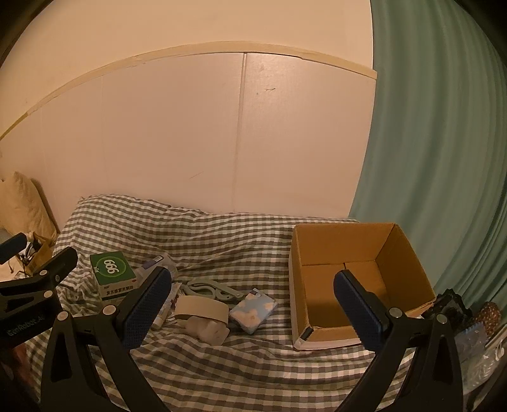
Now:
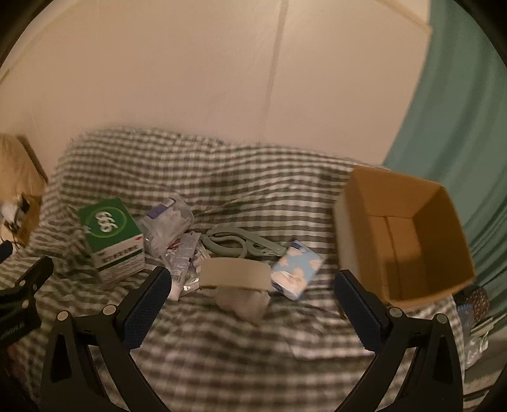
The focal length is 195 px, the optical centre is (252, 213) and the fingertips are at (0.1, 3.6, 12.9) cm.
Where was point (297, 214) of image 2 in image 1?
[258, 268]
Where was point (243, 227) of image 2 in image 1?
[215, 279]
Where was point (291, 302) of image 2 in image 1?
[248, 335]
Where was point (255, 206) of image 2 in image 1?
[225, 263]
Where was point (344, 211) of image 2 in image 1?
[291, 263]
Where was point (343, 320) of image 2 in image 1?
[295, 351]
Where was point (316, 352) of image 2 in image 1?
[261, 371]
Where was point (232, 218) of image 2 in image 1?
[207, 272]
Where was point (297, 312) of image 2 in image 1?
[250, 342]
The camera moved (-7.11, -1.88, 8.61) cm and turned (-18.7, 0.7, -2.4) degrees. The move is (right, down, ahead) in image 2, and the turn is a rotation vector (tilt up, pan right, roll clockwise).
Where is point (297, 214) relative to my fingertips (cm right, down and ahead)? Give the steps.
In image 1: (258, 268)
Lens distortion: small
With the camera's turn undone = (258, 268) rotated by (18.7, -0.7, 2.4) degrees = (255, 203)
Parallax in x = 255 − 297 = -42 px
Pixels from centre = 255 − 252 = 3 px
Depth = (focal length × move right − pixels from centre × move ahead) / parallax = (195 × (-7.11) − 3 × 8.61) / (-42) = (-1386.45 − 25.83) / (-42) = -1412.28 / (-42) = 33.6 cm
Right of the camera ≈ 8.0 cm
Down from the camera ≈ 0.3 cm
From the fingertips = (right, down, depth) − fingertips = (8.0, 0.3, 33.6) − (0.1, 3.6, 12.9) = (7.9, -3.3, 20.7) cm
Between the fingers? no
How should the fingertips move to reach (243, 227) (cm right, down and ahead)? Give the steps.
In image 1: (215, 279)
Lens distortion: too large to triangulate
Estimated depth ≈ 32.0 cm
Right of the camera = (x − centre x) × depth / focal length = (243 − 252) × 32.0 / 195 = -1.5 cm
Down from the camera = (y − centre y) × depth / focal length = (227 − 213) × 32.0 / 195 = 2.3 cm
From the fingertips = (right, down, depth) − fingertips = (-1.5, 2.3, 32.0) − (0.1, 3.6, 12.9) = (-1.6, -1.3, 19.1) cm
Between the fingers? no
